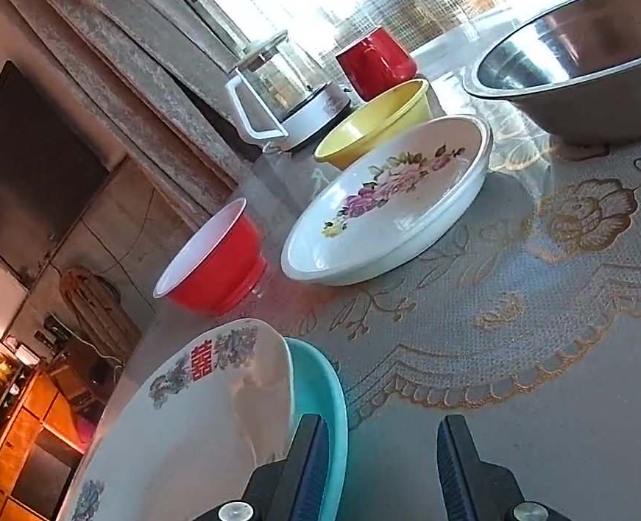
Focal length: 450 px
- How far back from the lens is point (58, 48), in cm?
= 103.6
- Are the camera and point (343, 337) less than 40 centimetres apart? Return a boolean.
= True
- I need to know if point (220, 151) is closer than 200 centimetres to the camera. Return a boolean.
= True
